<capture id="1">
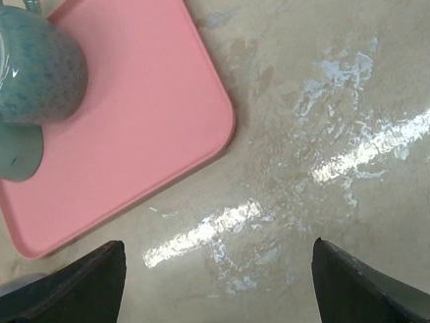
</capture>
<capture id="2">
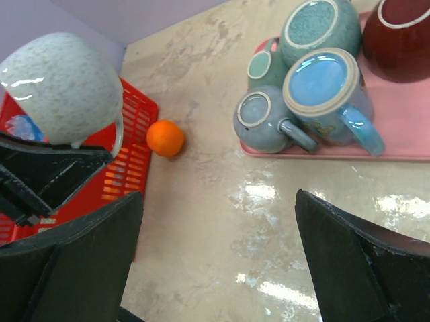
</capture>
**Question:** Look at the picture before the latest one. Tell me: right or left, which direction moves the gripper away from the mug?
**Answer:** right

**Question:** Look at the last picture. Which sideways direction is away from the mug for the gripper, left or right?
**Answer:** left

